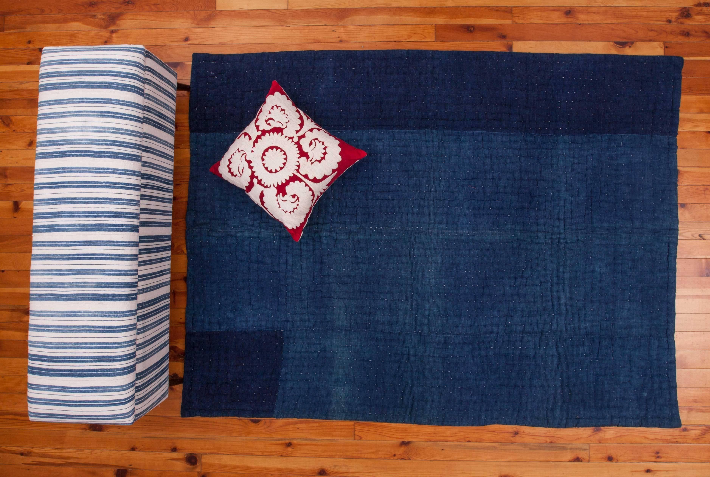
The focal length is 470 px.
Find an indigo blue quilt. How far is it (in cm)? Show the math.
Position in the image: (444, 242)
Edges: (189, 267), (675, 221)
Apparent size = √((675 − 189)² + (267 − 221)²) = 488 px
True size ≈ 185.7 cm
Depth = focal length × true size / apparent size = 470 × 185.7 / 488 = 178.9 cm
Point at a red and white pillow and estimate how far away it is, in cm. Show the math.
Position in the image: (285, 160)
Edges: (256, 114), (312, 210)
Apparent size = √((312 − 256)² + (210 − 114)²) = 111 px
True size ≈ 39.0 cm
Depth = focal length × true size / apparent size = 470 × 39.0 / 111 = 165.1 cm
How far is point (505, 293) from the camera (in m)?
1.798
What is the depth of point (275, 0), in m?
1.957
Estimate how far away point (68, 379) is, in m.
1.501
